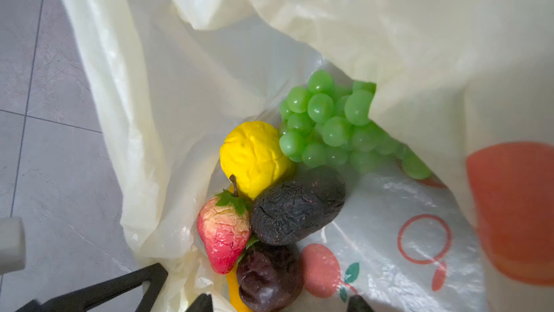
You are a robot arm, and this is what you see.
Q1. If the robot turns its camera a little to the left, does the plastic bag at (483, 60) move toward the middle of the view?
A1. no

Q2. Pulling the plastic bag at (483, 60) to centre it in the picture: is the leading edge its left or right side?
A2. left

